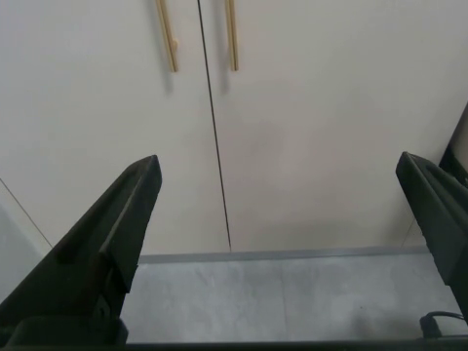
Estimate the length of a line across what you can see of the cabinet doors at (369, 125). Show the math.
Physical size ≈ 37.1 cm
Opposite edges: (218, 125), (455, 125)
Size in pixels = 455 - 218 = 237 px
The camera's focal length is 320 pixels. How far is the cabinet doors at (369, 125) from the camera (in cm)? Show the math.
Distance = focal length × physical size / size in pixels = 320 × 37.1 / 237 = 50.1 cm
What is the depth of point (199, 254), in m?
0.765
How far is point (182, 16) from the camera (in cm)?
37.3
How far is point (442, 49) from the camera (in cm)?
41.2
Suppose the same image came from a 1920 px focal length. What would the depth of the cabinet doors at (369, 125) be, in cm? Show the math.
Distance = focal length × physical size / size in pixels = 1920 × 37.1 / 237 = 300.6 cm
